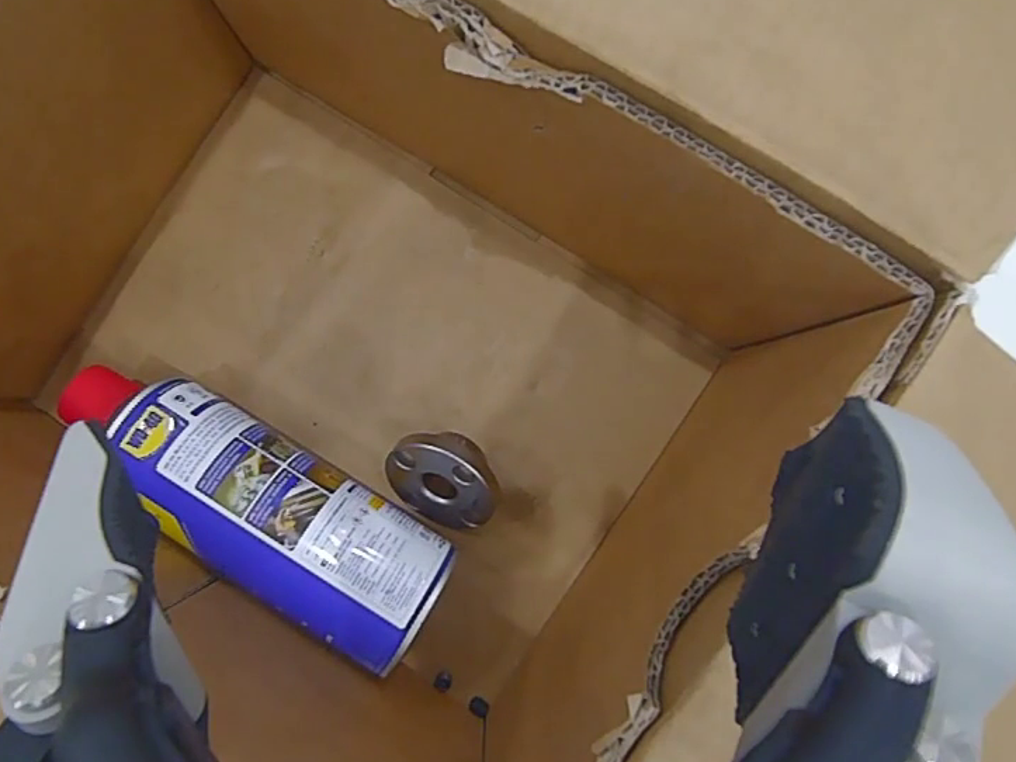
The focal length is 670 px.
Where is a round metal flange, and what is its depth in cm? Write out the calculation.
Pixel: (440, 482)
Endpoints: (403, 437), (487, 521)
Span in the image = √((487 - 403)² + (521 - 437)²) = 119 px
Real span ≈ 5.6 cm
Depth = focal length × real span / span in the image = 670 × 5.6 / 119 = 31.5 cm
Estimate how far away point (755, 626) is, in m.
0.094
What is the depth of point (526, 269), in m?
0.339
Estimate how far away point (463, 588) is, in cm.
33.7
